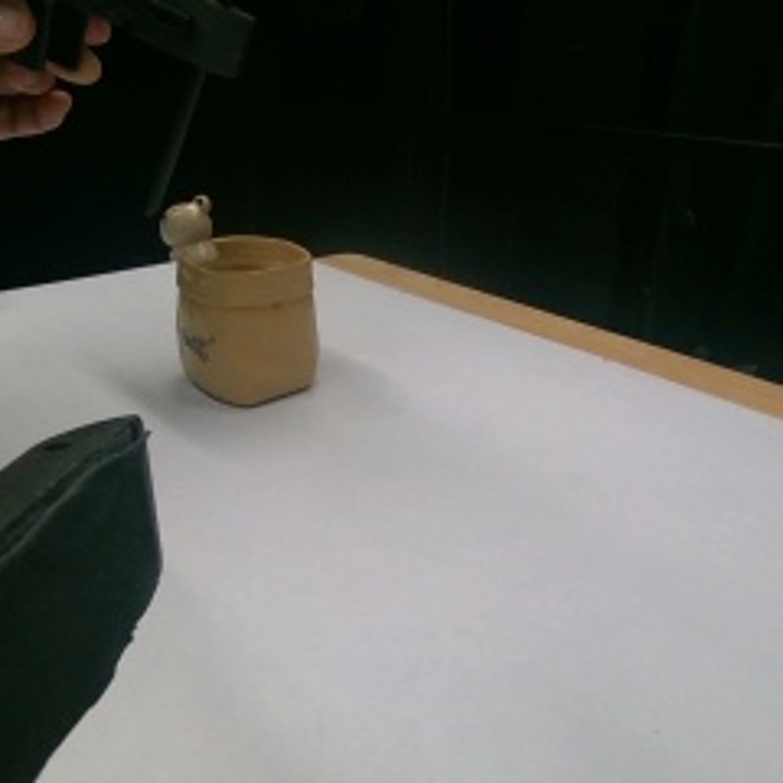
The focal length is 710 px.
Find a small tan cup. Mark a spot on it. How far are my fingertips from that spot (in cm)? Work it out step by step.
Where the fingertips would meet: pixel (492, 432), depth ≈ 11.2 cm
Small tan cup: pixel (246, 311), depth ≈ 37.0 cm
Forward = object depth - fingertip depth = 37.0 - 11.2 = 25.8 cm
Right of the fingertips ≈ -10.8 cm
Down from the fingertips ≈ -4.8 cm
Total distance = √(forward² + right² + down²) = √(25.8² + (-10.8)² + (-4.8)²) = 28.4 cm
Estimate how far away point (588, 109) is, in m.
1.768
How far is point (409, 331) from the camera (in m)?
0.514
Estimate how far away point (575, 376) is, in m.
0.447
